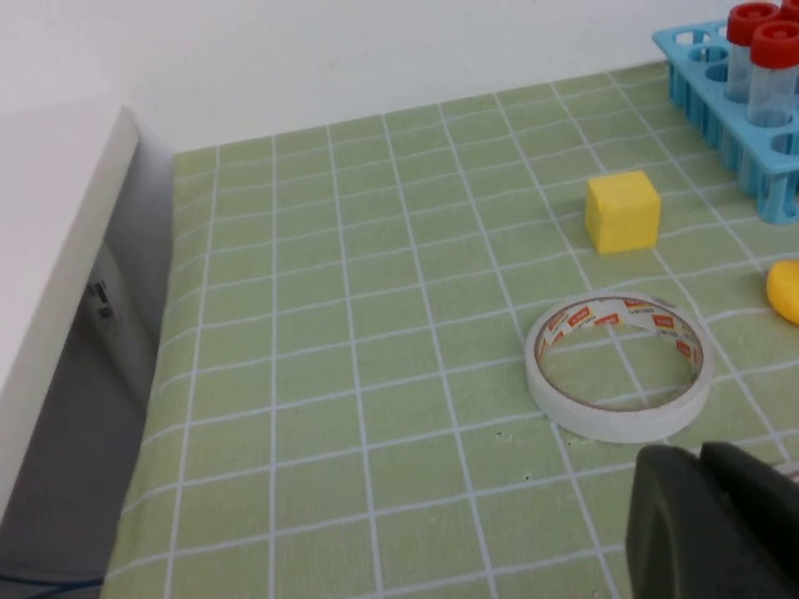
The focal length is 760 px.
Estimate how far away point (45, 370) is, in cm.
43.2
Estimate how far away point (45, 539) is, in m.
0.973
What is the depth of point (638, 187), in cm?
48.0
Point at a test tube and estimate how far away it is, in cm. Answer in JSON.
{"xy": [744, 25], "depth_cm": 47.4}
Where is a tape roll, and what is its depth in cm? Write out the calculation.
Position in the image: (603, 423)
Opposite edges: (526, 367), (713, 367)
Size in pixels = 713 − 526 = 187 px
True size ≈ 9.3 cm
Distance from the camera = focal length × true size ÷ size in pixels = 760 × 9.3 ÷ 187 = 37.8 cm
